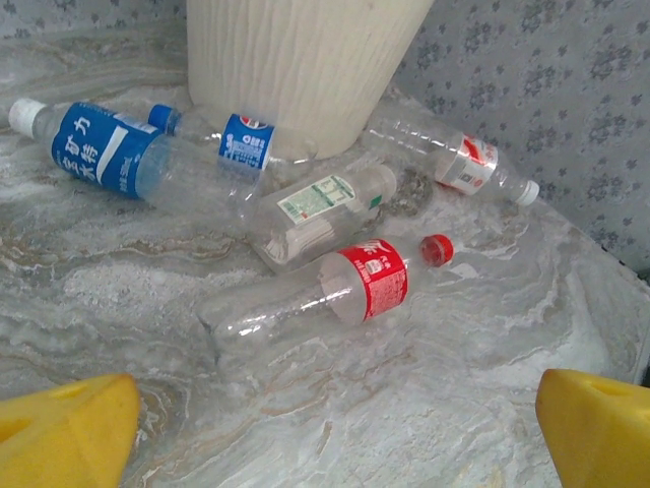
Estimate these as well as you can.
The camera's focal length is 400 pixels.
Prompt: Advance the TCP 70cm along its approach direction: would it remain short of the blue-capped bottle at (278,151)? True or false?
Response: False

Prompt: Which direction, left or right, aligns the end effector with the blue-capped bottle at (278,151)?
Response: Left

